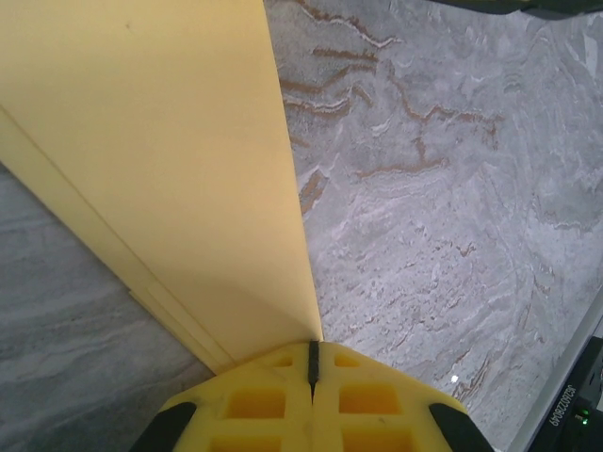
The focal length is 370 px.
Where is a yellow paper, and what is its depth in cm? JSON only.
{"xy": [143, 126], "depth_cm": 6.0}
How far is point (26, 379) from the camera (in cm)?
5.6
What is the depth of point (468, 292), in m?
0.153
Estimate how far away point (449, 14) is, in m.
0.117
